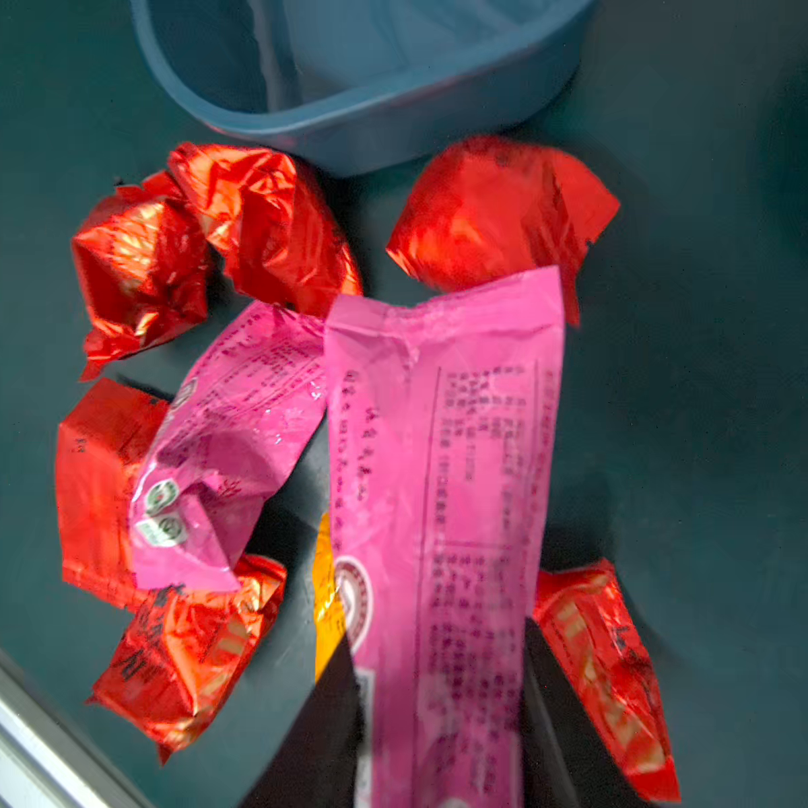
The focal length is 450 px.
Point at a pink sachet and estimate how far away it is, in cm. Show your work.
Pixel: (445, 372)
Endpoints: (332, 537), (541, 537)
Size in pixels = 541 - 332 = 209 px
True size: about 3.3 cm
Distance = focal length * true size / size in pixels = 450 * 3.3 / 209 = 7.1 cm
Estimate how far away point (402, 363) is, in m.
0.07
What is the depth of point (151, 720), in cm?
17.3
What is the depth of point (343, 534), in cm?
7.2
